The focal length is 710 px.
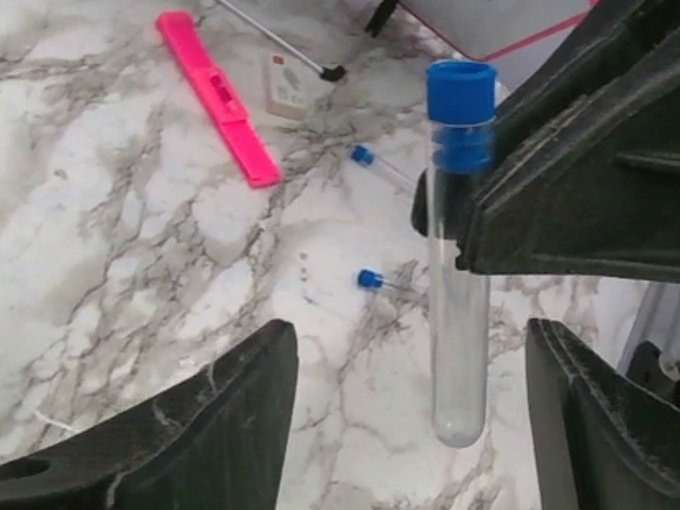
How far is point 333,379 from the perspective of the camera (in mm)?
489

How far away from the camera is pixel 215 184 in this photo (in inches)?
20.74

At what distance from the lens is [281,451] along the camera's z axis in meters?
0.136

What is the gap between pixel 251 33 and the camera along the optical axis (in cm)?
62.2

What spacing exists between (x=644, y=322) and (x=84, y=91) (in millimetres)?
533

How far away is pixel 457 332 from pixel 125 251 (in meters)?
0.364

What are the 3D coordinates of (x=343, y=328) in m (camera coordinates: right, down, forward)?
(0.004, 0.052, 0.514)

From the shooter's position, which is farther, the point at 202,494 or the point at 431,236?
the point at 431,236

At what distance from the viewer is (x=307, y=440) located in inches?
18.07

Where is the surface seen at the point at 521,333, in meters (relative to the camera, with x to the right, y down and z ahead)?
(0.156, 0.067, 0.591)

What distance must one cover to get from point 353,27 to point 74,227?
35.6 centimetres

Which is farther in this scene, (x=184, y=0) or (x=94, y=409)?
(x=184, y=0)

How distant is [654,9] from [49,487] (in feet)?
0.462

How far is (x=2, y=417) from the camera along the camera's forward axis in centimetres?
39.3

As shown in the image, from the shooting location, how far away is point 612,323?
65.3 cm

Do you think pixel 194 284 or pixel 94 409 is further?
pixel 194 284

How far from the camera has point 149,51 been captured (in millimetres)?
561

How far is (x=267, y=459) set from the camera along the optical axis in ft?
0.416

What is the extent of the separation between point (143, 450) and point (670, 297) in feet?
2.396

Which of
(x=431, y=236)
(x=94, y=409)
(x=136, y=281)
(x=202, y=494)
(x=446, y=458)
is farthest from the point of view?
(x=446, y=458)

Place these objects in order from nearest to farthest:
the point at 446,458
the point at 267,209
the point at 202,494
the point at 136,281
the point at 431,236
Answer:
the point at 202,494 < the point at 431,236 < the point at 136,281 < the point at 446,458 < the point at 267,209

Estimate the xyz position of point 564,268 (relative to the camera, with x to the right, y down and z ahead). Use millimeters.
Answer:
(45, 3, 138)

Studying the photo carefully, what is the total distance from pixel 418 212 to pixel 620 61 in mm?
54
